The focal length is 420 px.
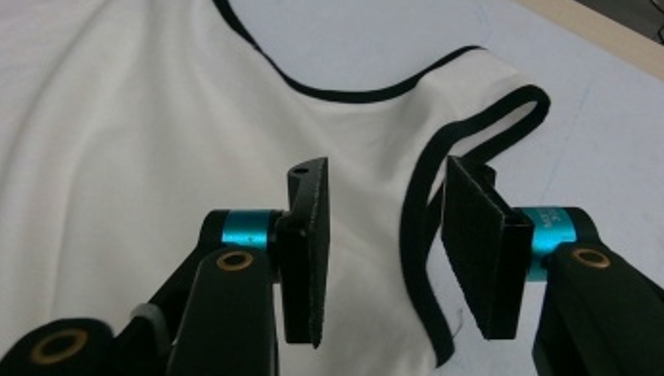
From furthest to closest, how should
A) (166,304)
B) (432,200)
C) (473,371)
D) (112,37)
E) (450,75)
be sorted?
(450,75) > (112,37) > (432,200) > (473,371) > (166,304)

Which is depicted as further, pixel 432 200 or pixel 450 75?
pixel 450 75

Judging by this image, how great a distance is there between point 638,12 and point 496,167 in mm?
1966

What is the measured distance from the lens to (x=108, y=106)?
0.636 ft

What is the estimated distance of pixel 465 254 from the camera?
0.307ft

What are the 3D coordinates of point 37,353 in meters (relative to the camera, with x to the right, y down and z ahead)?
(-0.038, 0.022, 0.055)

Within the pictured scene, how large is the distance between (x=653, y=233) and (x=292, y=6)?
0.765 ft

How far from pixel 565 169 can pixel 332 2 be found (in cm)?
16.9

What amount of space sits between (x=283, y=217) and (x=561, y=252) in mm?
51

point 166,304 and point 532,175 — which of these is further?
point 532,175

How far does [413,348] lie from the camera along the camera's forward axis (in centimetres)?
15.4

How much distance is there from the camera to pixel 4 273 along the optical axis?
14.9cm

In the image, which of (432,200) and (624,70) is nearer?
(432,200)

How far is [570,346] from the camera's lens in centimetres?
6.2

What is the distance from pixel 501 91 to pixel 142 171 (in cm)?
19.6

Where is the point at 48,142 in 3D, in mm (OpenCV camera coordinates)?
(-119, -19, 179)

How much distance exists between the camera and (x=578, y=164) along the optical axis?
218mm

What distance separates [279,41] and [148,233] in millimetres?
130

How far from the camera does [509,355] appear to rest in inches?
6.20

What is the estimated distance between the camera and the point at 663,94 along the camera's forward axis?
26.4 cm

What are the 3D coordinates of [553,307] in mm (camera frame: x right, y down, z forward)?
(37, 20, 68)

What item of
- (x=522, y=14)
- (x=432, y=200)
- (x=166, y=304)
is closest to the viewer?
(x=166, y=304)

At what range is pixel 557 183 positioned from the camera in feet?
0.685
